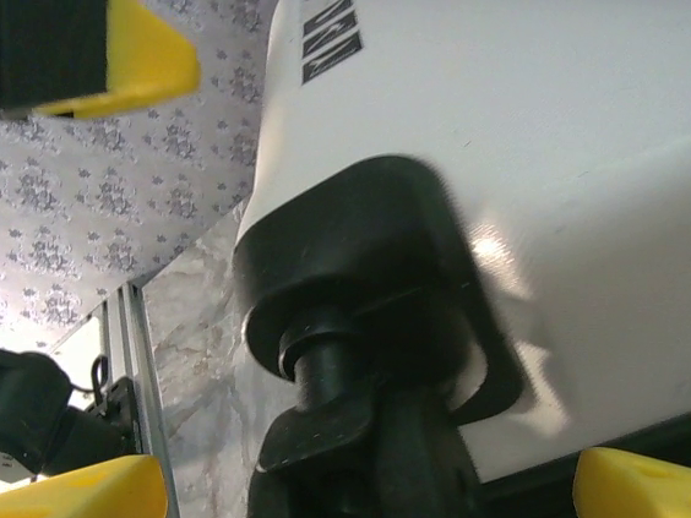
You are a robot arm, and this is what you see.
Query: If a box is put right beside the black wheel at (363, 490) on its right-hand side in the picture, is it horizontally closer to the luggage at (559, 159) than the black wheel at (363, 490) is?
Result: Yes.
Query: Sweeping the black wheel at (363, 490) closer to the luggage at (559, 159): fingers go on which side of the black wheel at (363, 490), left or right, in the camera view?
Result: Left.
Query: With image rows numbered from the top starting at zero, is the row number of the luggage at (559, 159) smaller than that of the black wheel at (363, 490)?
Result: Yes.
